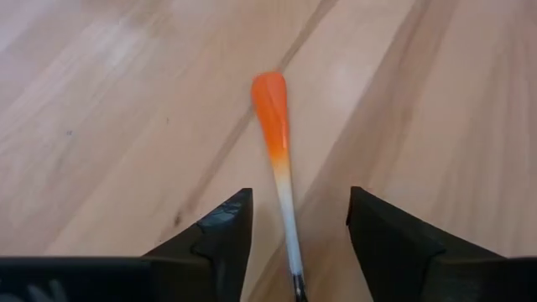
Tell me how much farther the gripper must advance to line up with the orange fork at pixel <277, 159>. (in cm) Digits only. 1.9
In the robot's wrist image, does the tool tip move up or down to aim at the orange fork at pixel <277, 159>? up
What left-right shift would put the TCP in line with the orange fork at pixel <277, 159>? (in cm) 0.7 to the left
